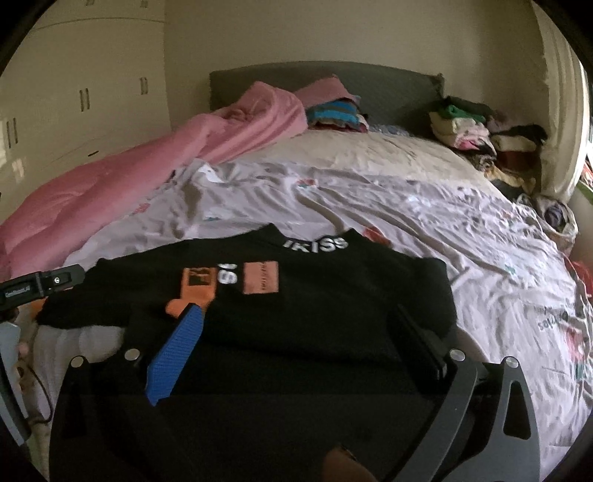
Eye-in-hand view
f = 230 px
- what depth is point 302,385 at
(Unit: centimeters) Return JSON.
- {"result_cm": 17.1}
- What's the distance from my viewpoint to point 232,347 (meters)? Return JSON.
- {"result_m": 0.197}
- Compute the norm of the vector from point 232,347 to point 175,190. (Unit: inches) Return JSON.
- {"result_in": 21.3}
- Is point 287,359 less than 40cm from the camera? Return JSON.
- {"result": true}
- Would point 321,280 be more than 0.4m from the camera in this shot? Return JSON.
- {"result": false}
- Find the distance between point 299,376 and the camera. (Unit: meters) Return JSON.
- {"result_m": 0.177}
